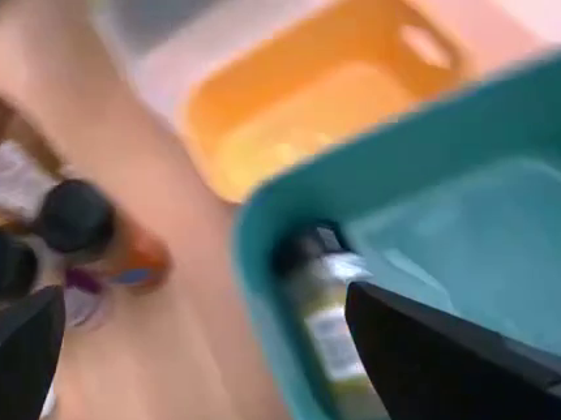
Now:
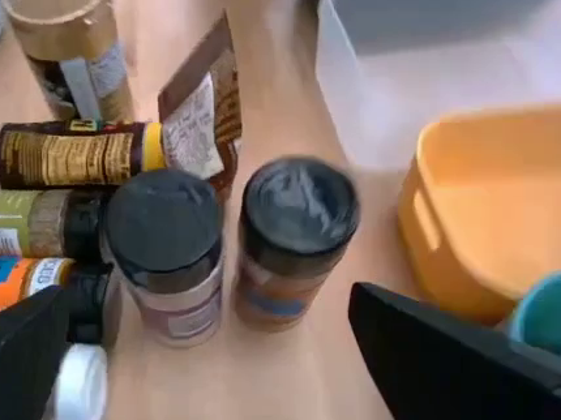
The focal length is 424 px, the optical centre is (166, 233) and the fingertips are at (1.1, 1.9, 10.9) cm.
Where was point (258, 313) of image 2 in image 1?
[126, 285]
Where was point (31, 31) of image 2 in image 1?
out of view
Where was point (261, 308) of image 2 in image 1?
[121, 283]
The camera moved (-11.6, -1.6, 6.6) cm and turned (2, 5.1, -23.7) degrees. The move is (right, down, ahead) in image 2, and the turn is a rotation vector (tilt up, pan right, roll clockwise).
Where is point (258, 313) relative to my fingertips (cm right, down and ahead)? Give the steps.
In image 1: (126, 285)
Lens distortion: small
Corrected for the turn = (126, 285) rotated by (-2, -5.1, 23.7) degrees = (67, 272)
Shift in x = 67 - 258 = -191 px
Pixels from centre = 67 - 166 = -99 px
Depth = (focal length * move right - pixels from centre * move ahead) / shift = (424 * (-11.6) - (-99) * 6.6) / (-191) = (-4918.4 - (-653.4)) / (-191) = -4265 / (-191) = 22.3 cm
Right of the camera = (x - centre x) * depth / focal length = (258 - 166) * 22.3 / 424 = 4.8 cm
Down from the camera = (y - centre y) * depth / focal length = (313 - 233) * 22.3 / 424 = 4.2 cm
Offset = (right, down, depth) - fingertips = (4.8, 4.2, 22.3) - (1.1, 1.9, 10.9) = (3.7, 2.3, 11.4) cm
If I closed now, would that point be between the fingertips? no
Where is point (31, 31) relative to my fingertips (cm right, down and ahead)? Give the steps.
In image 1: out of view, so can't triangulate
Depth by eye ≈ 22.4 cm
Right of the camera = (x - centre x) * depth / focal length = (31 - 166) * 22.4 / 424 = -7.1 cm
Down from the camera = (y - centre y) * depth / focal length = (31 - 233) * 22.4 / 424 = -10.7 cm
Offset = (right, down, depth) - fingertips = (-7.1, -10.7, 22.4) - (1.1, 1.9, 10.9) = (-8.2, -12.6, 11.5) cm
If I closed now, would that point be between the fingertips? no
